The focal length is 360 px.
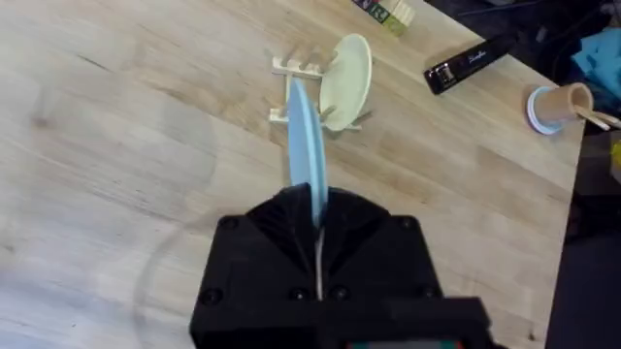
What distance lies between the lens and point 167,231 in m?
0.400

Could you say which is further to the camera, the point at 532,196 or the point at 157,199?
the point at 532,196

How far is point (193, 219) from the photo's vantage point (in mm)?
411

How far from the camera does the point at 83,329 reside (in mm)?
363

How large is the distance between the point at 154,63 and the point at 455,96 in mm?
434

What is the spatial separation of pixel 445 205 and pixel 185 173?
14.40 inches

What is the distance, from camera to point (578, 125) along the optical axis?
64.3 centimetres

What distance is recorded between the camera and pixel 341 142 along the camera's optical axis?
1.588ft

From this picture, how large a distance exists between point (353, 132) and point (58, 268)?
1.227ft

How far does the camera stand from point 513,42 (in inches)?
22.28

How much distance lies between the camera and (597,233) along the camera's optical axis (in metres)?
1.092

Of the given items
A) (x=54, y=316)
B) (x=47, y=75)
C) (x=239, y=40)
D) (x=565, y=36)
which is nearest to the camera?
(x=54, y=316)

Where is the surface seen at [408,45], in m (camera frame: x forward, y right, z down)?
(0.541, 0.142, -0.190)

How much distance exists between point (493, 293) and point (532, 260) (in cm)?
9.5

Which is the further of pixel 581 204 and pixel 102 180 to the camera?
pixel 581 204

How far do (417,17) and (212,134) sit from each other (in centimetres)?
36.6

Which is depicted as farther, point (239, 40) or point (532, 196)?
point (532, 196)

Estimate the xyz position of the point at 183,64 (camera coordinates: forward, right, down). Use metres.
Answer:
(0.429, -0.158, -0.127)

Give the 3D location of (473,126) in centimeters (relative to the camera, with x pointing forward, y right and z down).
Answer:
(56.3, 25.2, -6.8)

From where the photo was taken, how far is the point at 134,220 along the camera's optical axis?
39.1cm

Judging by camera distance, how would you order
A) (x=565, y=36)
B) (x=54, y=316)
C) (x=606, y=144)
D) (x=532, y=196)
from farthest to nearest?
(x=565, y=36) → (x=606, y=144) → (x=532, y=196) → (x=54, y=316)

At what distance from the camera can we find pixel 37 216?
0.362 m

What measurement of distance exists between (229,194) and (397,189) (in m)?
0.232
